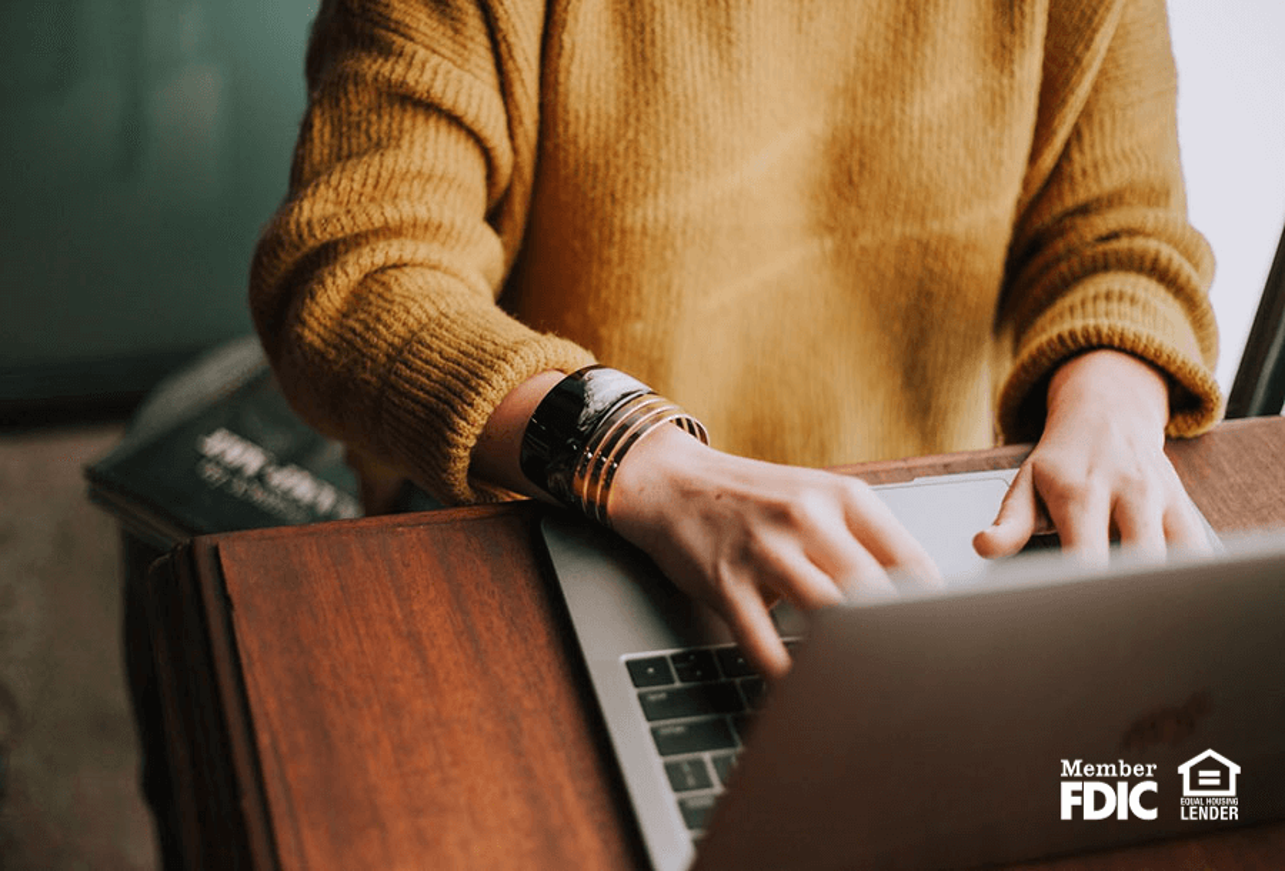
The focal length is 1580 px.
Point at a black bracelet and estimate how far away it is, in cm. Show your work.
Position in the image: (571, 426)
Edges: (531, 481), (611, 369)
Apparent size = √((611 − 531)² + (481 − 369)²) = 138 px
Actual size ≈ 6.4 cm
Depth = focal length × actual size / apparent size = 1580 × 6.4 / 138 = 73.3 cm
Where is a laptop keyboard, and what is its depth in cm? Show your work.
Position in the image: (697, 720)
Edges: (696, 650), (698, 837)
Apparent size = √((698 − 696)² + (837 − 650)²) = 187 px
Actual size ≈ 7.6 cm
Depth = focal length × actual size / apparent size = 1580 × 7.6 / 187 = 64.2 cm
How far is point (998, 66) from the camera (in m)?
0.928
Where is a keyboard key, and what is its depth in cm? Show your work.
Position in the image: (691, 701)
Edges: (643, 706), (740, 697)
Apparent size = √((740 − 643)² + (706 − 697)²) = 97 px
Actual size ≈ 4.0 cm
Depth = focal length × actual size / apparent size = 1580 × 4.0 / 97 = 65.2 cm
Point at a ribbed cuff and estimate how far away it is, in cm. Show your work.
Position in the image: (1117, 330)
Edges: (1014, 361), (1214, 347)
Apparent size = √((1214 − 1014)² + (361 − 347)²) = 200 px
Actual size ≈ 11.0 cm
Depth = focal length × actual size / apparent size = 1580 × 11.0 / 200 = 86.9 cm
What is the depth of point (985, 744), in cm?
57.3
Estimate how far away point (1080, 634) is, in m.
0.541
